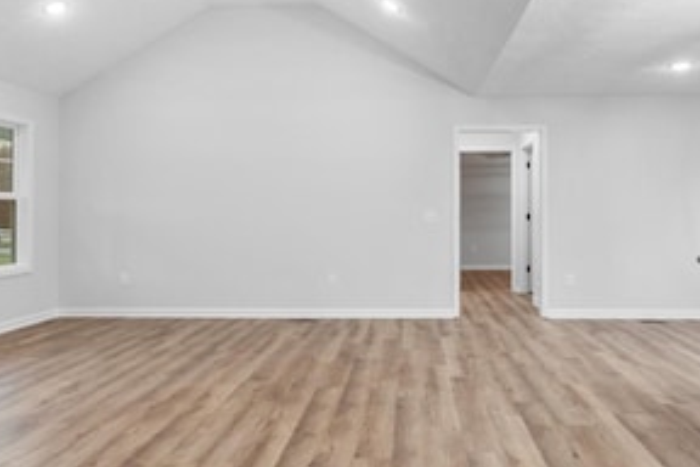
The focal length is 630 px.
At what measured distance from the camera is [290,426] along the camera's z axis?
11.1 feet

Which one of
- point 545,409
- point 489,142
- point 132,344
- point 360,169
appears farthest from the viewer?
point 489,142

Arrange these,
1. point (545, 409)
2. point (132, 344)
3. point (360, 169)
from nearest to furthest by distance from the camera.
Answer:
point (545, 409) < point (132, 344) < point (360, 169)

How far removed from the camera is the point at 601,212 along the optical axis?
6.45 m

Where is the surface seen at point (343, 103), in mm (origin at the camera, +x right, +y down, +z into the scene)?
(-41, -1389, 6648)

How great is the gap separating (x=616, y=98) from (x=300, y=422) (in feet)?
16.0

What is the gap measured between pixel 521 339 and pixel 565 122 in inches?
94.2

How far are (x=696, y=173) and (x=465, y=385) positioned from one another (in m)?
3.94

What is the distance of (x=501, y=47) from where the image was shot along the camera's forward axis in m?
4.50

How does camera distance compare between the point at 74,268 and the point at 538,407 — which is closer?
the point at 538,407

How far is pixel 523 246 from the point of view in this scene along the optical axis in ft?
28.1

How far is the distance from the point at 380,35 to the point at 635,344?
3830 mm

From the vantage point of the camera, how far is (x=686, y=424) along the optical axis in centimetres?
328

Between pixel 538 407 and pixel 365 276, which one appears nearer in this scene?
pixel 538 407

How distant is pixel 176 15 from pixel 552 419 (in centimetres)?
530

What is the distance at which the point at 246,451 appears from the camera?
3047mm

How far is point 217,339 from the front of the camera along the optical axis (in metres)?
5.76

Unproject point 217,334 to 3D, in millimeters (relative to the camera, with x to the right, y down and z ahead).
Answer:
(-1208, 929, 5999)

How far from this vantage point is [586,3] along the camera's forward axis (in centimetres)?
350

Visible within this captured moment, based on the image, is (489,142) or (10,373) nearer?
(10,373)

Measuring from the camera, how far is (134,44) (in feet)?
21.8

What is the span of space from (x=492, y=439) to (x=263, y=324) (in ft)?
12.1

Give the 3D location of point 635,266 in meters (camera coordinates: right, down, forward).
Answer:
(3.01, 0.34, 6.43)
